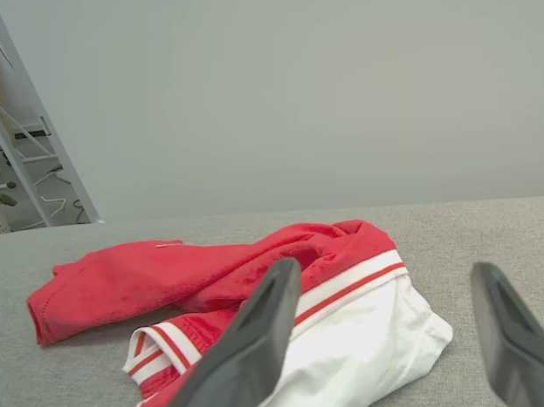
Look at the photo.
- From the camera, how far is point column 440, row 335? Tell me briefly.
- 23.6 centimetres, roughly.
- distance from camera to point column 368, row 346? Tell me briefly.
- Estimated at 21.9 centimetres.
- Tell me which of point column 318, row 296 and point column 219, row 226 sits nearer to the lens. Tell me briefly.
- Point column 318, row 296 is nearer the lens.
